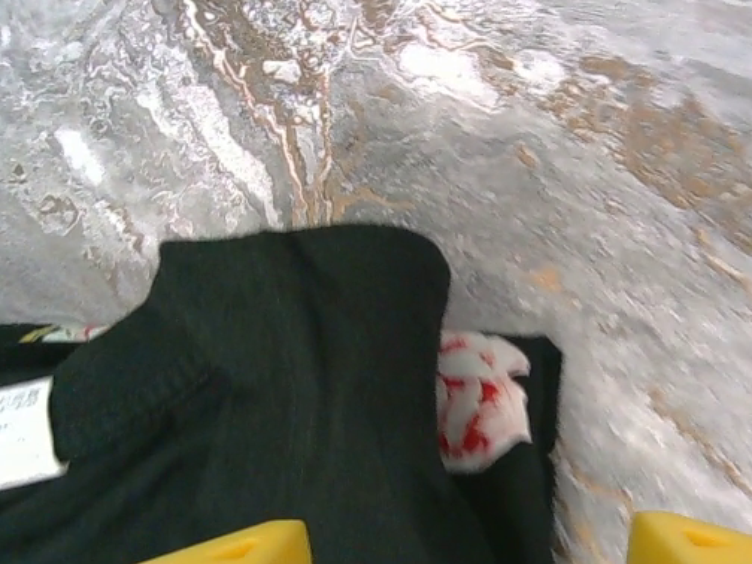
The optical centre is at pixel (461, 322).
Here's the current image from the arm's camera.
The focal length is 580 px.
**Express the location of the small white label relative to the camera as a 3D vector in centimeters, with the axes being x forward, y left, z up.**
(16.0, 12.4, -2.9)

